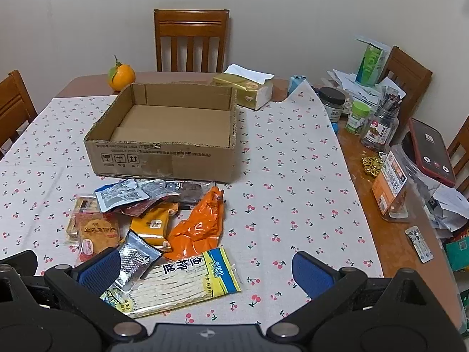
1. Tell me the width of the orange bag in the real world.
around 0.058 m
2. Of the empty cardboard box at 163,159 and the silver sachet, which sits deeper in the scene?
the empty cardboard box
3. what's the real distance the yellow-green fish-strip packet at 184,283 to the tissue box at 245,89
around 0.475 m
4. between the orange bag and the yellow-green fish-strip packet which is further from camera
the orange bag
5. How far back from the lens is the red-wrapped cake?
around 0.337 m
